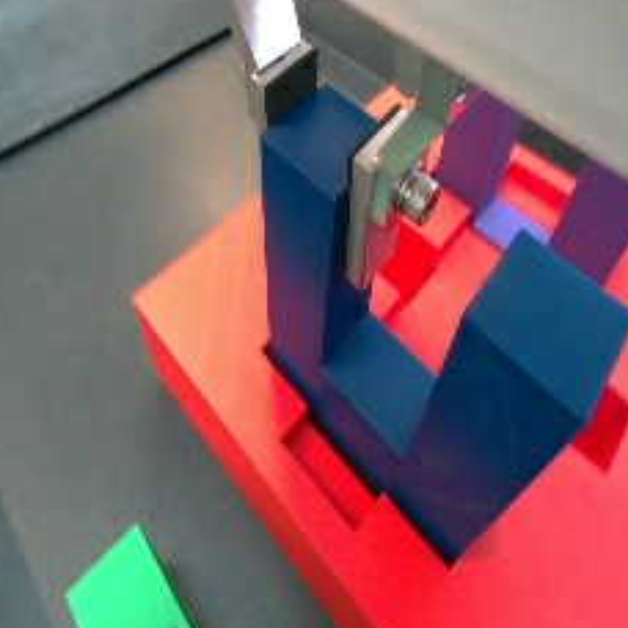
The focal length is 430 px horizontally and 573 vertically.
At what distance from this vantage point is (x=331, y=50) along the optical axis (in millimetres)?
442

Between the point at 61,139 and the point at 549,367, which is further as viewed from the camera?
the point at 61,139

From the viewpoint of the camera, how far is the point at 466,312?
0.349 ft

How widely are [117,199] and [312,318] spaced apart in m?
0.232

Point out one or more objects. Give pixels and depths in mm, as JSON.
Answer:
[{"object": "board", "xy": [221, 331], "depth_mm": 204}]

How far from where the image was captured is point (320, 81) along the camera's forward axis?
0.412 metres

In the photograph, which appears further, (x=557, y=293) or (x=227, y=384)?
(x=227, y=384)

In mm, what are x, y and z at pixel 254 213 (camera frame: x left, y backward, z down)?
(34, -244, -43)

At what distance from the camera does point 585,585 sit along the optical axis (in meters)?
0.155

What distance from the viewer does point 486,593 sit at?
153 mm

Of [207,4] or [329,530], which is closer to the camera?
[329,530]

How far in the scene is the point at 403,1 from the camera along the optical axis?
7.5cm

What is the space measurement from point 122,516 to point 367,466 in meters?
0.127

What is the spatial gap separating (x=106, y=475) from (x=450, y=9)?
0.228m

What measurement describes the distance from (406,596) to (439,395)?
61 mm

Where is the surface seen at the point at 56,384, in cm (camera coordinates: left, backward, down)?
(15.2, -24.9, 3.1)

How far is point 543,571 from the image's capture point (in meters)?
0.157

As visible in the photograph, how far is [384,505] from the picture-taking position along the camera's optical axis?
0.548 feet
